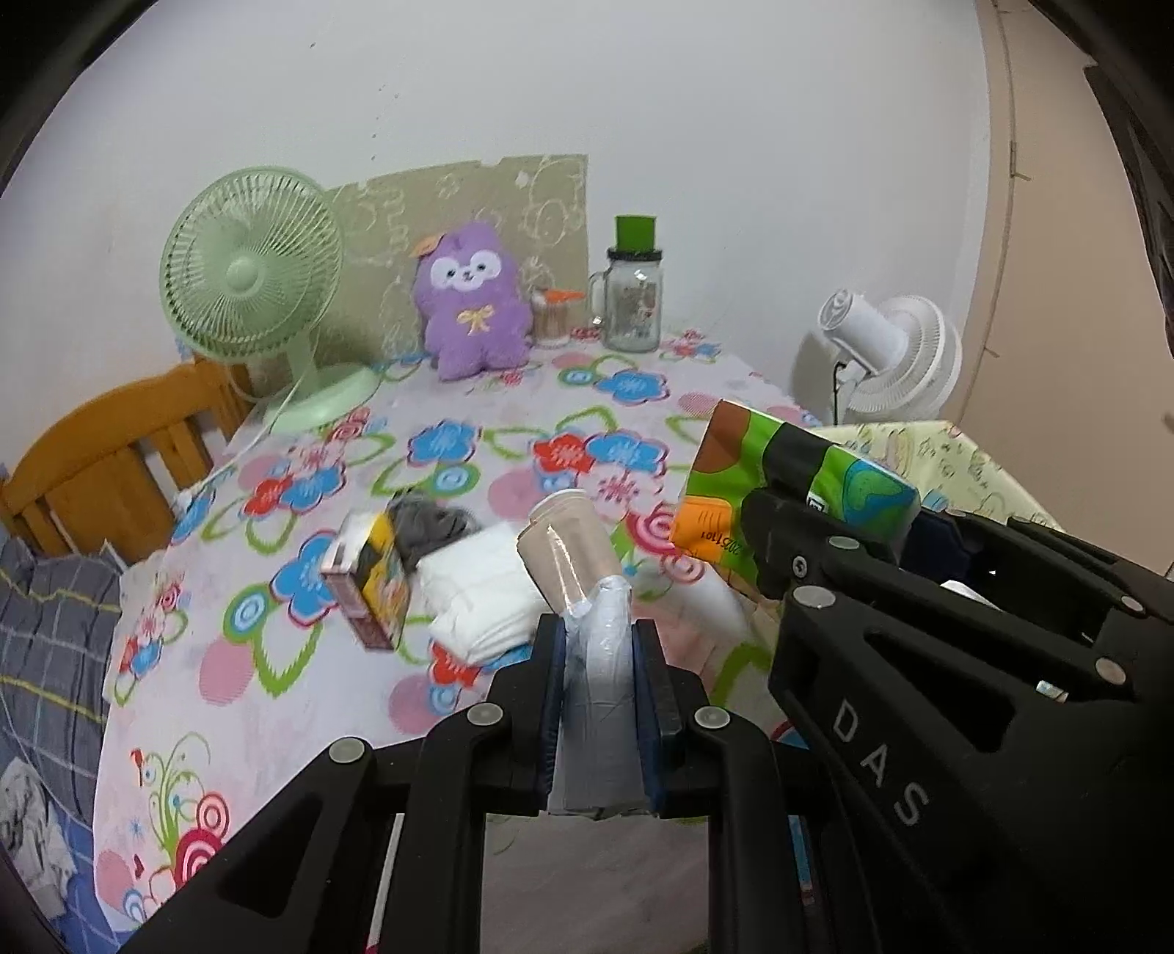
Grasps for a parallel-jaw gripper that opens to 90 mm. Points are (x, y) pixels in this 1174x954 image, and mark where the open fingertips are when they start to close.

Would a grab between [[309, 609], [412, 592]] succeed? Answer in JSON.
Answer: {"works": true}

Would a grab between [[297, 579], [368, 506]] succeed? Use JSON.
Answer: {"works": false, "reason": "misses"}

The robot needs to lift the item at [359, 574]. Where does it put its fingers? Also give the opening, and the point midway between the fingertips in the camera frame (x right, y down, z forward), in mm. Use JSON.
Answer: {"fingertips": [[328, 619], [408, 536]], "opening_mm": 72, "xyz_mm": [-127, 36, 235]}

